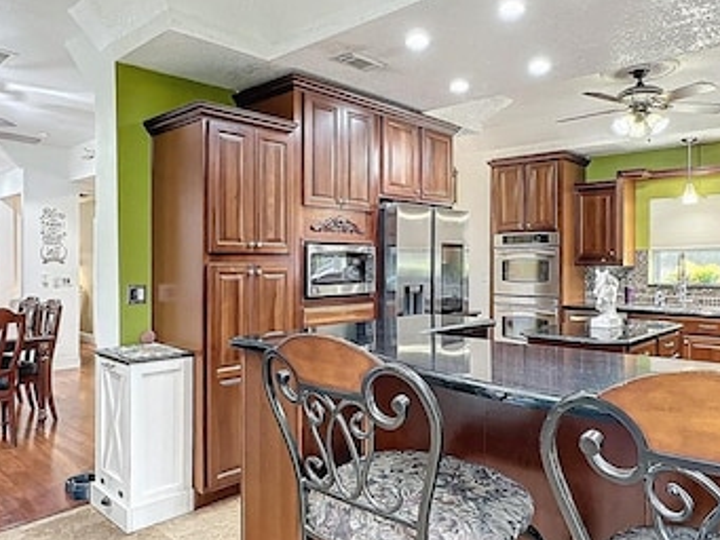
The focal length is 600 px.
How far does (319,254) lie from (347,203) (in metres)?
0.43

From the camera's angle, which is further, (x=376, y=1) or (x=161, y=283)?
(x=161, y=283)

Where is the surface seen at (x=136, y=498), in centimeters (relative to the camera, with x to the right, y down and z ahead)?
(-115, 119, 320)

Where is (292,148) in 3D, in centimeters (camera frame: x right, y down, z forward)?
(-42, -78, 385)

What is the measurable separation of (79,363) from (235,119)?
19.1 feet

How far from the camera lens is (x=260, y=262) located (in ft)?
12.1

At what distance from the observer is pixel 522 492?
144 centimetres

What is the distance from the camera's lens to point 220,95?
4.20m

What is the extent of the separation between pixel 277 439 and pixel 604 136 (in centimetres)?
531

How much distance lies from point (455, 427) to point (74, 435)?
159 inches

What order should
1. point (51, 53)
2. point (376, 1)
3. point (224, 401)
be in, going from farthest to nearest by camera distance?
point (51, 53), point (224, 401), point (376, 1)

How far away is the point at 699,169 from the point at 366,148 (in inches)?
144

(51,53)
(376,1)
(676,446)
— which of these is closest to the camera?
(676,446)

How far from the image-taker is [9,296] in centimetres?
838

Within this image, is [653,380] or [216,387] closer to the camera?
[653,380]

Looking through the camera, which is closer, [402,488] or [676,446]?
[676,446]

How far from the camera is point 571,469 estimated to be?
1518mm

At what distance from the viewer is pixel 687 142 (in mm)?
5921

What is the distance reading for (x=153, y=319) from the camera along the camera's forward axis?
12.4ft

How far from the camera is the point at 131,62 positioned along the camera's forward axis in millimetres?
3692

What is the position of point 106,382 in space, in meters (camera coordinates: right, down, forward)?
(-1.40, 0.63, 3.44)

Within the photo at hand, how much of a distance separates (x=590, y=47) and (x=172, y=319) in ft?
9.45

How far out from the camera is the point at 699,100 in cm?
465
